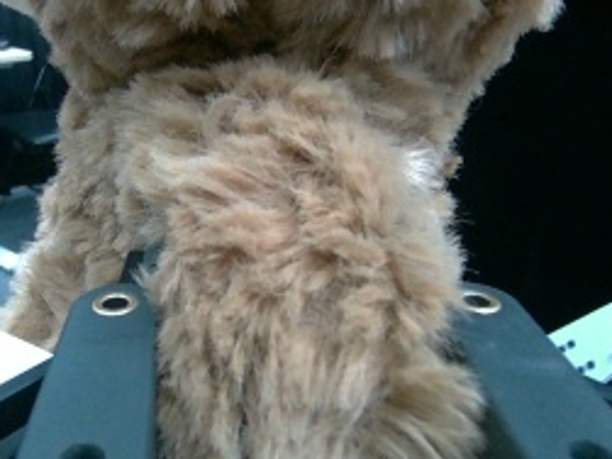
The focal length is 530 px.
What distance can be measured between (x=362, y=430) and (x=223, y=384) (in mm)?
18

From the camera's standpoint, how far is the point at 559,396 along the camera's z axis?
6.5cm

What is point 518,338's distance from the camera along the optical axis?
0.249 feet

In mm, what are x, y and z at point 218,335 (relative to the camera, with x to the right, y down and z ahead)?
(-11, 14, 67)

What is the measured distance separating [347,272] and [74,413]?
0.122 ft

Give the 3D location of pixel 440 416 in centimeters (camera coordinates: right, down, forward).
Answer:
(1.6, 2.2, 6.5)

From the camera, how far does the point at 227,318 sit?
6.7cm

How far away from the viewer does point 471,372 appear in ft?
0.23

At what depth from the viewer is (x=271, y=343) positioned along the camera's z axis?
6.6cm

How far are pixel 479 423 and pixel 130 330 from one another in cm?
4.5

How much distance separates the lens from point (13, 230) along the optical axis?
1896 millimetres

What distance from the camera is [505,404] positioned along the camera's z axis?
63 millimetres

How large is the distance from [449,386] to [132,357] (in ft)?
0.13

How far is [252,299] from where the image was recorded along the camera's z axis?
68 mm

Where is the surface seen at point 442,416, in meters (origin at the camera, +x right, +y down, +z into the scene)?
(0.016, 0.022, 0.065)

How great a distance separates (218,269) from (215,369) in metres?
0.01

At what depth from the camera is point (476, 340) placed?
7.4 cm
